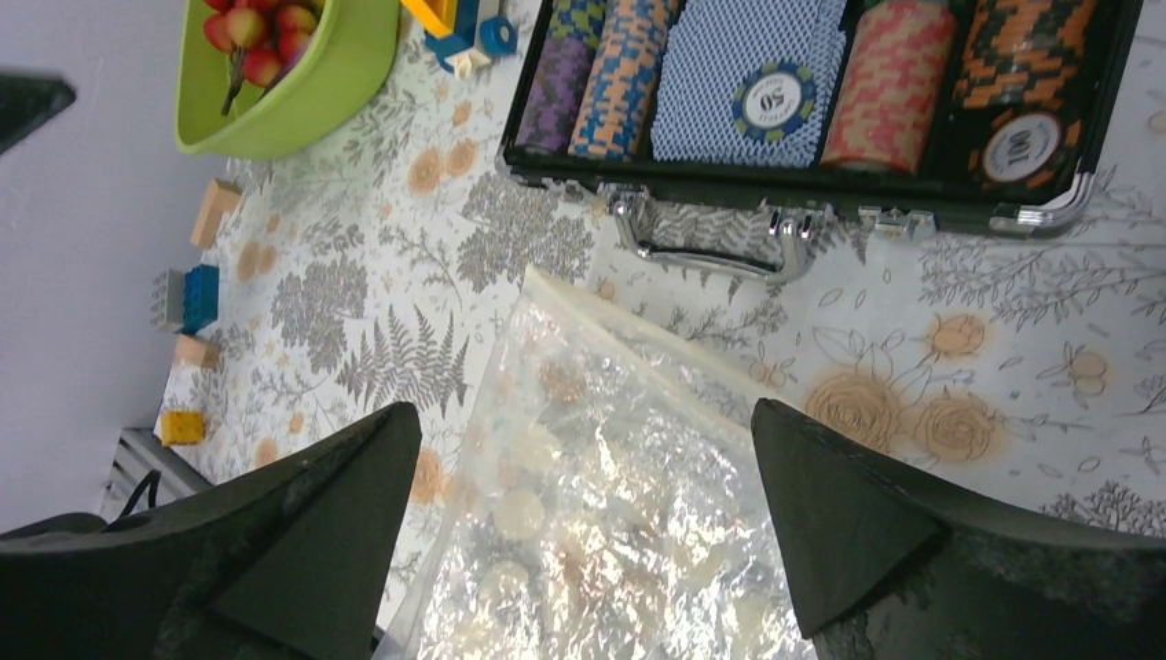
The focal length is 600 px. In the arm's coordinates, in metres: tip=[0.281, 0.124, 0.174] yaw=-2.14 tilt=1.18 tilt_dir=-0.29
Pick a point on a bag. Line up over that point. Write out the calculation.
Bag: pixel (605, 557)
Where the gripper would land: (789, 436)
Error right in the picture: about -0.105 m
Error up in the picture: about -0.062 m
Picture right, in the arm's axes = (cos(yaw), sin(yaw)) = (cos(-2.14), sin(-2.14)) = (-0.539, -0.842)
Picture up, in the arm's axes = (-sin(yaw), cos(yaw)) = (0.842, -0.539)
Move = error right * picture right + error up * picture up = -0.105 * (-0.539, -0.842) + (-0.062) * (0.842, -0.539) = (0.004, 0.122) m
New position = tip + move = (0.281, 0.124) + (0.004, 0.122) = (0.285, 0.246) m
Distance to move = sqrt(0.004^2 + 0.122^2) = 0.122 m
Lined up before the move (within 0.02 m)? 0.122 >= 0.02, so no
